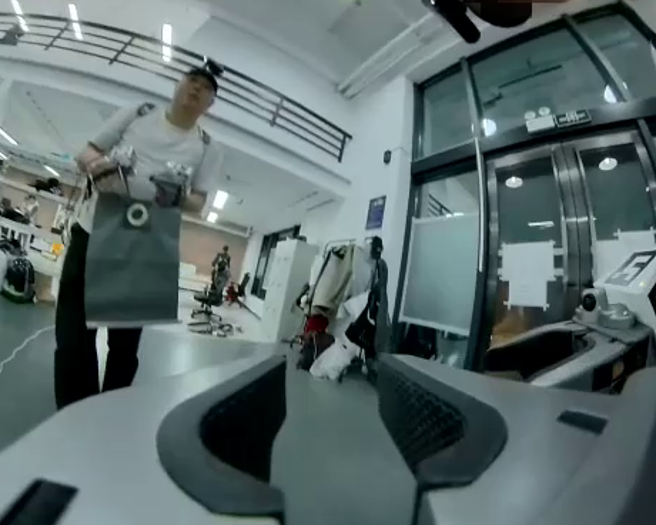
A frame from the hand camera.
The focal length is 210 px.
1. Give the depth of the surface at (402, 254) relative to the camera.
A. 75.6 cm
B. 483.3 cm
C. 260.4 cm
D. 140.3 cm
C
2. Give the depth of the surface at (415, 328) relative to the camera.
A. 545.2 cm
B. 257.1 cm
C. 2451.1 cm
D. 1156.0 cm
B
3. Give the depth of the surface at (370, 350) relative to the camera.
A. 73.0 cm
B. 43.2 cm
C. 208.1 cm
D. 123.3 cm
C
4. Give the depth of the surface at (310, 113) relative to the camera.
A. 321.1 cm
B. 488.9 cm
A
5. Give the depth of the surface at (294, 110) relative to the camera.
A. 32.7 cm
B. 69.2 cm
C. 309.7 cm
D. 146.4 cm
C
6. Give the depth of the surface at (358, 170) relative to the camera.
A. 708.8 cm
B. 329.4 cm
B
